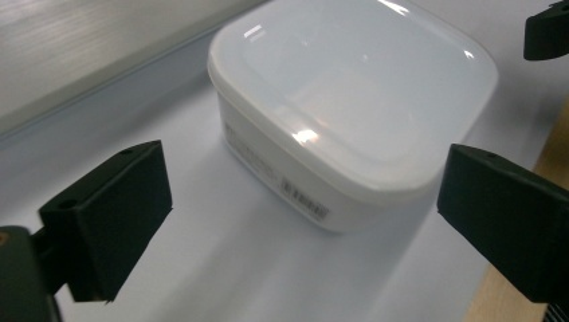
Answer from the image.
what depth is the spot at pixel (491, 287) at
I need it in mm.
172 mm
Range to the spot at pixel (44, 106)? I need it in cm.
16.2 cm
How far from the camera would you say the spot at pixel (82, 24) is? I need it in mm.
192 mm
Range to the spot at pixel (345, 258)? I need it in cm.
15.2 cm
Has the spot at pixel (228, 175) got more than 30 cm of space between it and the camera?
No
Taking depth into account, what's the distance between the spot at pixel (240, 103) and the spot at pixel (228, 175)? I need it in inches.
2.4 in
